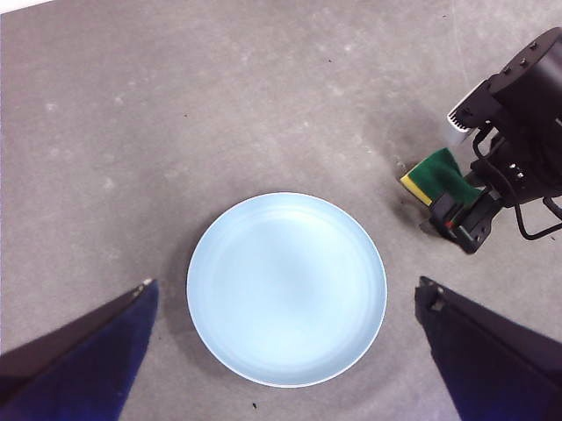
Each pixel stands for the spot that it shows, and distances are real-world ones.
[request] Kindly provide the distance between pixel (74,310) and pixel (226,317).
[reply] 15.1 cm
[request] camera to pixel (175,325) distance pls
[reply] 40.0 cm
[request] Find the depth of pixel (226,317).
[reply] 40.1 cm
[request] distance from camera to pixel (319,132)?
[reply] 52.9 cm
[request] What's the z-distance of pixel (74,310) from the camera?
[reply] 39.9 cm
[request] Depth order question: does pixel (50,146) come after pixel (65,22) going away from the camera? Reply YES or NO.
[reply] NO
